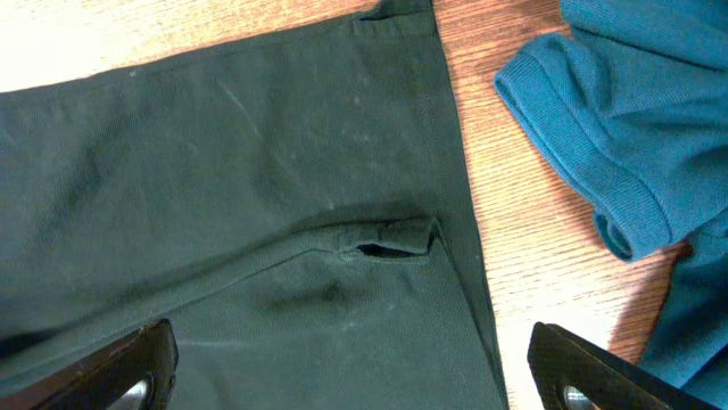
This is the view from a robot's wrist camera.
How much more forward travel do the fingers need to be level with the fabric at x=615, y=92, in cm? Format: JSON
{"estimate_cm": 11.3}
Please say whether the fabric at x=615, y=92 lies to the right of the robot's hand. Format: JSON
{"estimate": true}
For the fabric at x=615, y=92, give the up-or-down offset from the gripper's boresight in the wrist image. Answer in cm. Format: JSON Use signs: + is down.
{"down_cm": -4.6}
